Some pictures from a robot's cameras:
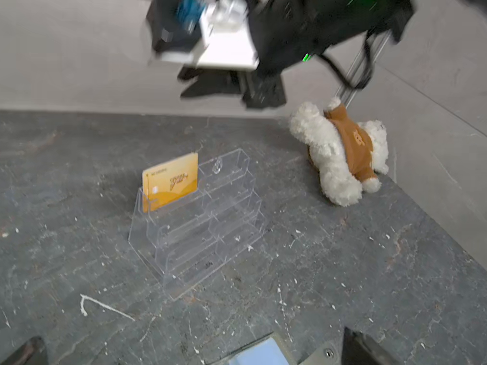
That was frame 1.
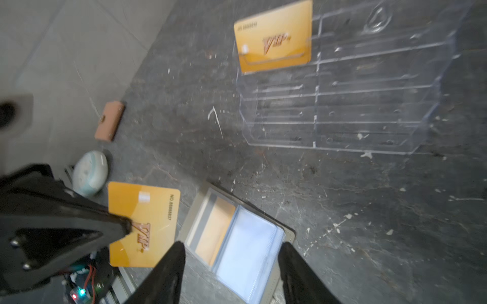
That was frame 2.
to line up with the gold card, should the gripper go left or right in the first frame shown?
left

